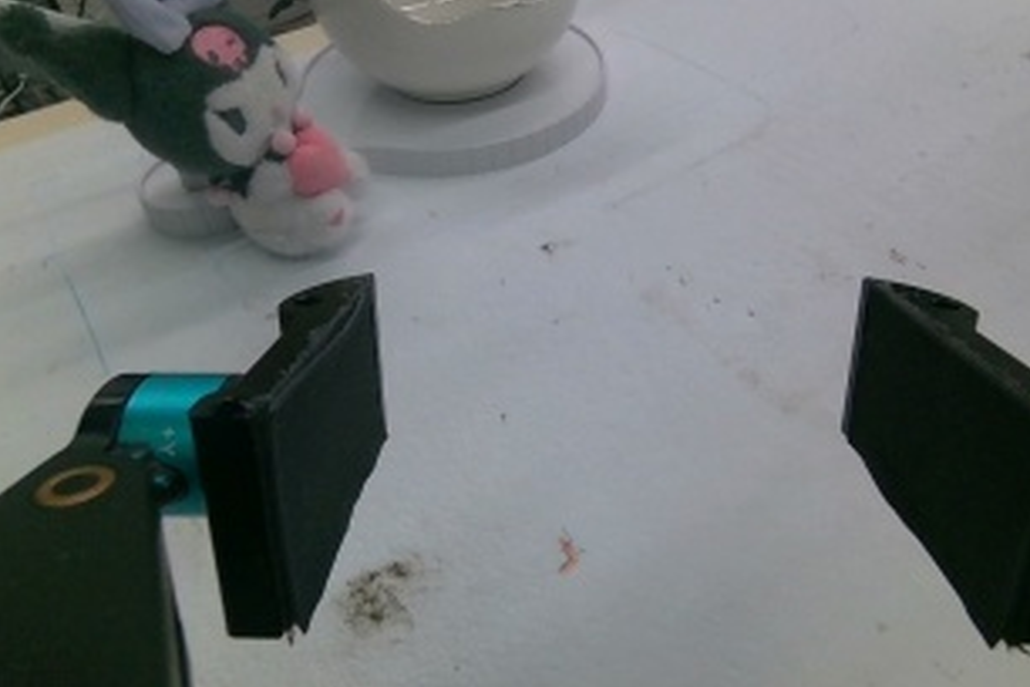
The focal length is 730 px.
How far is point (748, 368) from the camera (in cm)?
26.1
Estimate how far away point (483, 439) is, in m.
0.242
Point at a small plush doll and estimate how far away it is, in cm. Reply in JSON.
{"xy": [186, 75], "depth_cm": 25.2}
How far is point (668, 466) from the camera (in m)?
0.233
